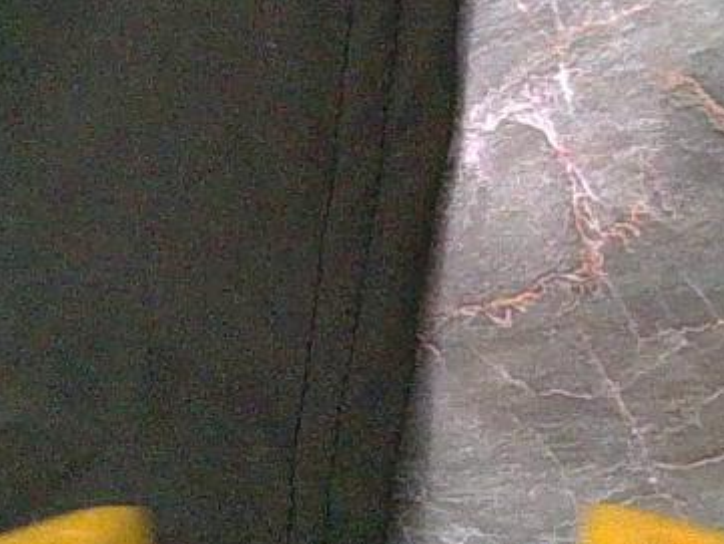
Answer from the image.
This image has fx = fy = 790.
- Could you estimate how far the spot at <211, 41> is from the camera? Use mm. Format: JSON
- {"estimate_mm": 136}
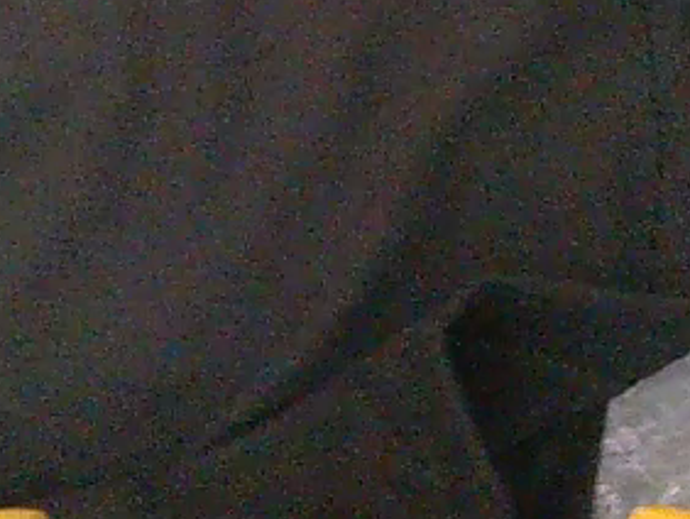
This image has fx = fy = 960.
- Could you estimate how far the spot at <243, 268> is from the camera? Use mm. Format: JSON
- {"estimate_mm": 180}
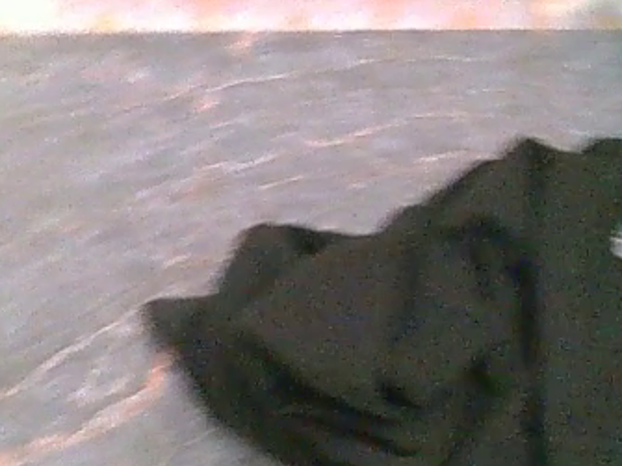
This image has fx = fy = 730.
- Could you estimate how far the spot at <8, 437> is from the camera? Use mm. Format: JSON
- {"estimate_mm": 278}
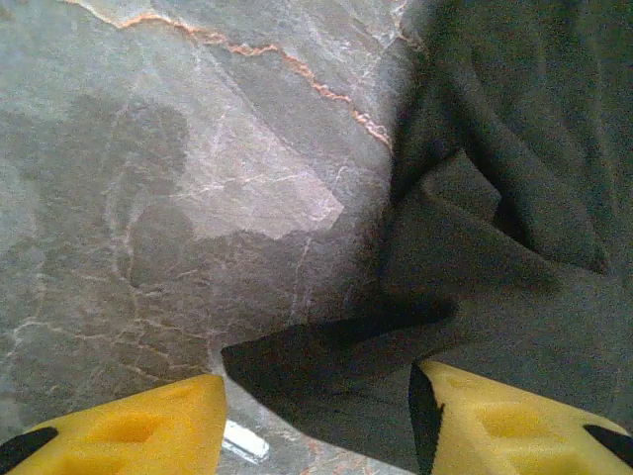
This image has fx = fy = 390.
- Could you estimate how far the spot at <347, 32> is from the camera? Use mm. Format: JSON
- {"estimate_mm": 100}
